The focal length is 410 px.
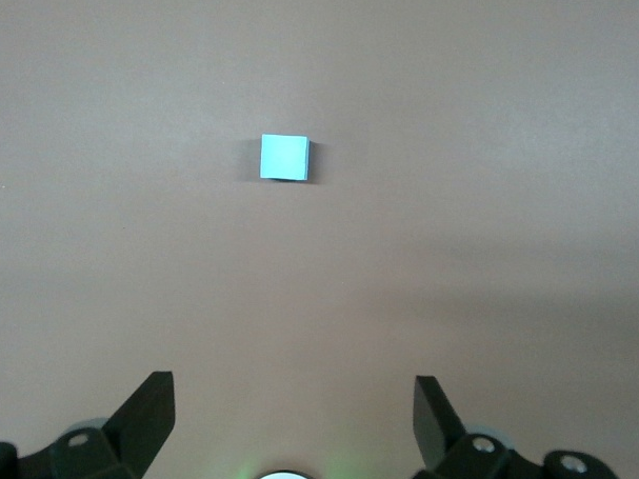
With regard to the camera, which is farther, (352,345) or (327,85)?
(352,345)

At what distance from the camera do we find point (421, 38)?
577mm

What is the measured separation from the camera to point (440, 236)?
0.614m

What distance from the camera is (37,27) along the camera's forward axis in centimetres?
59.4

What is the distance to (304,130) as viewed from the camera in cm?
60.1

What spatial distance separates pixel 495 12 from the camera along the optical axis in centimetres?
56.8

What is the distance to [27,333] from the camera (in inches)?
26.06

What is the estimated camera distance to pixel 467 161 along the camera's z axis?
598 millimetres

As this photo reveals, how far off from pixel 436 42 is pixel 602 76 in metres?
0.240

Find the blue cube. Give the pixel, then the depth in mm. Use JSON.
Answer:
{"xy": [286, 159], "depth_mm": 547}

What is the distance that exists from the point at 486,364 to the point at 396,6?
1.810 feet

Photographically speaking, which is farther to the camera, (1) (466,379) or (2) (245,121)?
(1) (466,379)

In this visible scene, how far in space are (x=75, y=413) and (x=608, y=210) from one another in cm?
90.9

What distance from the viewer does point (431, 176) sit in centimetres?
60.3

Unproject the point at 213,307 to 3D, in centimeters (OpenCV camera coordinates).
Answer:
(-16.8, 10.8, 64.4)

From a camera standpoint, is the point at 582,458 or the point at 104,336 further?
the point at 104,336

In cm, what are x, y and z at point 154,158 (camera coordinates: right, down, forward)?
(-24.9, -12.2, 61.5)

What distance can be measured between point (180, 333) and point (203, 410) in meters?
0.137
